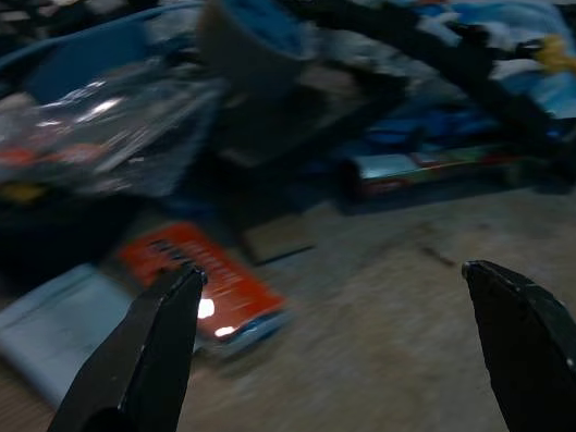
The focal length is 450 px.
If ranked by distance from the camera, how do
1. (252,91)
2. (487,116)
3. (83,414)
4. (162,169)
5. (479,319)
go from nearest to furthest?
(83,414)
(479,319)
(162,169)
(252,91)
(487,116)

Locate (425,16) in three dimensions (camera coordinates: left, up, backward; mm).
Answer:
(-125, 182, -406)

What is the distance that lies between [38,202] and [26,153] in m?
0.04

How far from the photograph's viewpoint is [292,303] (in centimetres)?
24.6

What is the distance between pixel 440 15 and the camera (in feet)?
1.41

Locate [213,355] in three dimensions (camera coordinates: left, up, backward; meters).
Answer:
(0.036, -0.068, -0.219)

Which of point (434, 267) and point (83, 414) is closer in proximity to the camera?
point (83, 414)

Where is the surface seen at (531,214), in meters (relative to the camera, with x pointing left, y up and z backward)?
(-0.173, 0.001, -0.312)

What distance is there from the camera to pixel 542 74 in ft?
1.21

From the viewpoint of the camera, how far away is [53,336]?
22.4cm

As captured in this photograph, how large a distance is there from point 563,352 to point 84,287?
0.24 meters

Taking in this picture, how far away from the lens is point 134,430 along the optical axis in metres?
0.07

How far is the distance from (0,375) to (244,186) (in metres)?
0.16

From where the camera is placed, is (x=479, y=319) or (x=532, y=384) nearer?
(x=532, y=384)

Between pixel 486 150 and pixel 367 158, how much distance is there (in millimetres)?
103

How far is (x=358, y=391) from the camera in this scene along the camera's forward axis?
201mm

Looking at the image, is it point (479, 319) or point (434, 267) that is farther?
point (434, 267)

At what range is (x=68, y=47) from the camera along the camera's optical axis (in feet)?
1.04

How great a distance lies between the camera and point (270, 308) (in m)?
0.24

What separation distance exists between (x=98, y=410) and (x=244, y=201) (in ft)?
0.84

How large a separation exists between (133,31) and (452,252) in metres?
0.27

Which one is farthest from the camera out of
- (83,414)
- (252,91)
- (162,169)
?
(252,91)

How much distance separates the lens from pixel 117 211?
0.928 feet
